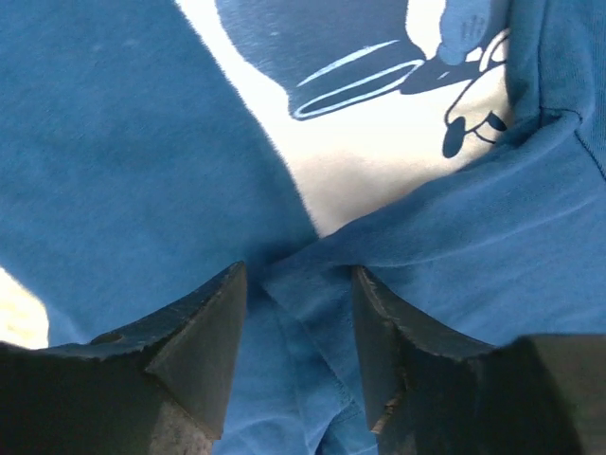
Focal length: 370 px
Is the point at x=104, y=270 farther from the camera than the point at x=256, y=392?
A) No
B) Yes
Answer: A)
How far does the camera sit from the point at x=578, y=296?
A) 273 mm
B) 182 mm
C) 411 mm
D) 618 mm
Answer: B)
Looking at this photo, what's the depth of the point at x=531, y=295?
A) 86 mm
B) 179 mm
Answer: B)
For the point at x=106, y=157 and the point at x=350, y=428, whose distance to the camera is larger?
A) the point at x=350, y=428
B) the point at x=106, y=157
Answer: A)
I want to know how far the point at x=300, y=34 is from the camera.
A) 31 mm
B) 117 mm
C) 61 mm
D) 16 mm
Answer: B)
